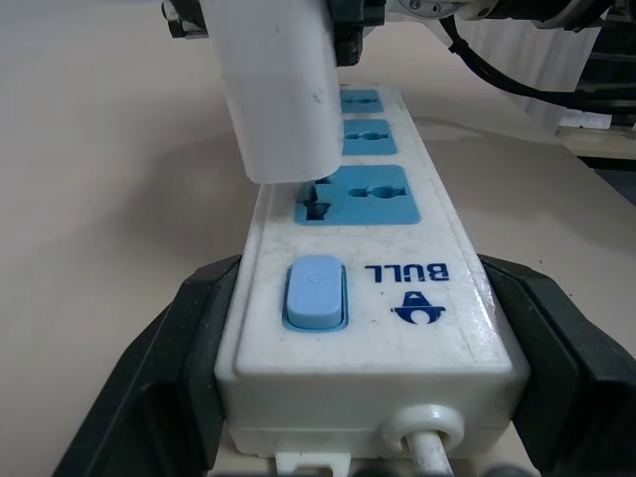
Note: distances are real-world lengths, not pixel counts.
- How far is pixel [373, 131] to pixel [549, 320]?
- 4.1 inches
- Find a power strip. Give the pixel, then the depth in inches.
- [369, 299], 3.2 inches
